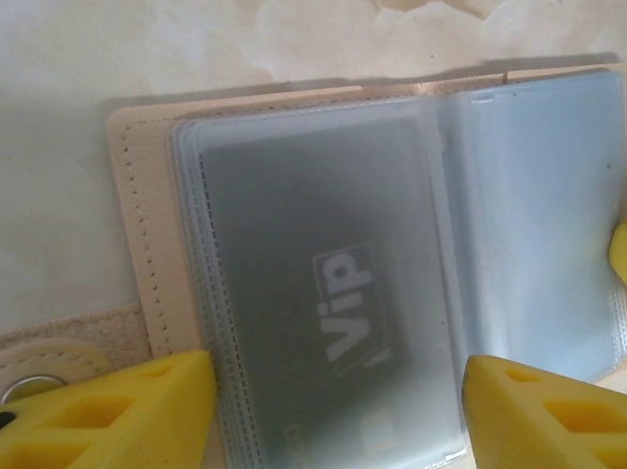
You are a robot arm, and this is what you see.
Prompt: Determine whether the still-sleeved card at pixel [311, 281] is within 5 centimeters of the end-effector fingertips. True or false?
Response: true

